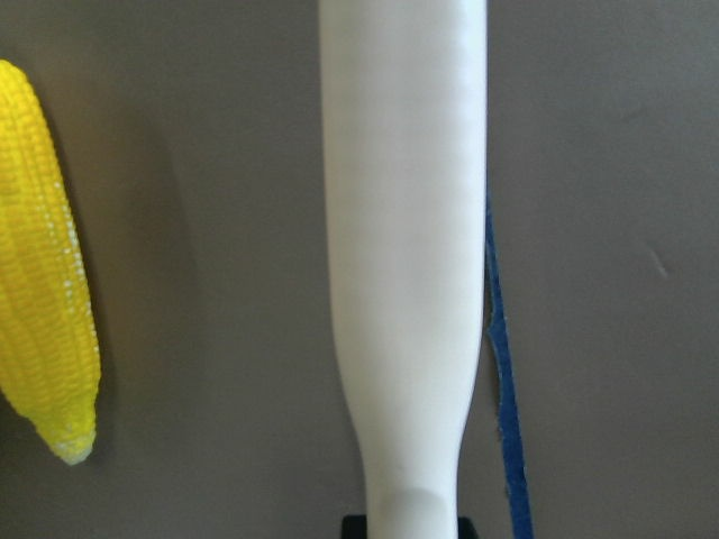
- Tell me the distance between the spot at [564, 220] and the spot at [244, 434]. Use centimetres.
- 19.1 centimetres
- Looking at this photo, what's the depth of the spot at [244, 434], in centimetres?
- 27.0 centimetres
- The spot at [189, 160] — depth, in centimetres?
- 24.3 centimetres
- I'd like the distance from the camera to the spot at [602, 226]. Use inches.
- 9.4 inches
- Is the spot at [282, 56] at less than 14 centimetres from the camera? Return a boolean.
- false
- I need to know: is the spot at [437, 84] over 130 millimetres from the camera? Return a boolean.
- false
